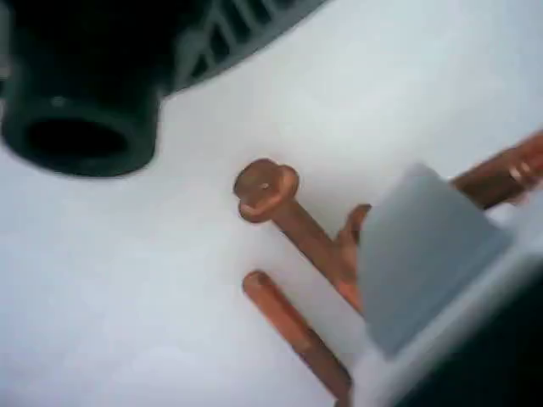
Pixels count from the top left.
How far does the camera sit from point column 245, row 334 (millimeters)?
About 185 mm from the camera.
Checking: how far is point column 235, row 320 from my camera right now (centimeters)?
Roughly 18.5 cm from the viewpoint.
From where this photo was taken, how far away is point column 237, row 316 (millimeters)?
I'd estimate 184 mm.
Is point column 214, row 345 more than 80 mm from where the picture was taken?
yes
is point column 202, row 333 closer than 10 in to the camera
yes
